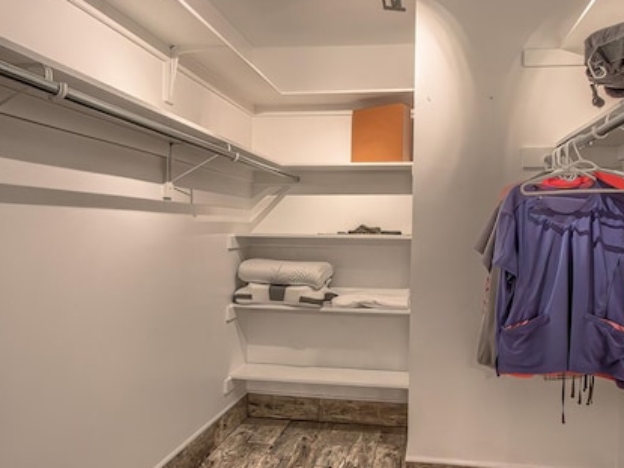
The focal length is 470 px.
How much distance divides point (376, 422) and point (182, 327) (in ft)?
4.90

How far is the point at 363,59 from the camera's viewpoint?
10.2ft

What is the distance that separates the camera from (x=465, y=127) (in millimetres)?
2266

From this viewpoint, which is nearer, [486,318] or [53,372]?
[53,372]

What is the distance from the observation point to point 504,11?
2.21 m

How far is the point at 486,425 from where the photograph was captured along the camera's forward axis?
2.26 m

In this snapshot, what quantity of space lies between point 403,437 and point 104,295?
81.6 inches

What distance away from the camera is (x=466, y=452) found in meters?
2.29

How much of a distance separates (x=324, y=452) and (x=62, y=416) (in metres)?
1.58

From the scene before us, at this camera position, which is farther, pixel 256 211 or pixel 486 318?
pixel 256 211

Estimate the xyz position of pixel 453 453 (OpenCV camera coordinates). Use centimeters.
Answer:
(71, 110, 230)

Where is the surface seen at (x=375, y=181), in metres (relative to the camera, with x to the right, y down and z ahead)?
(0.43, -0.36, 3.12)

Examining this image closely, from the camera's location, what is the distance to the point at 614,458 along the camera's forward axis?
7.01 ft

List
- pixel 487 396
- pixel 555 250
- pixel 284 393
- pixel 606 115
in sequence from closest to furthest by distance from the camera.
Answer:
pixel 606 115
pixel 555 250
pixel 487 396
pixel 284 393

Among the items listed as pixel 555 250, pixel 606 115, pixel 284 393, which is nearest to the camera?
pixel 606 115

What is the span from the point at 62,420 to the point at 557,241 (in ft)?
6.31

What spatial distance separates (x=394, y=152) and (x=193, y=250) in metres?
1.30

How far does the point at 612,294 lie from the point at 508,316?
1.26 feet

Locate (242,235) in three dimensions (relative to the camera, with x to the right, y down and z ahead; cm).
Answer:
(-44, 1, 307)

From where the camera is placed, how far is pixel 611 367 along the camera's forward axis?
5.52 feet

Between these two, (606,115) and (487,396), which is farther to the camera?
(487,396)

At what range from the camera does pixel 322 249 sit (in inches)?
127

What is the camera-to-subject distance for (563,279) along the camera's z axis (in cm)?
173
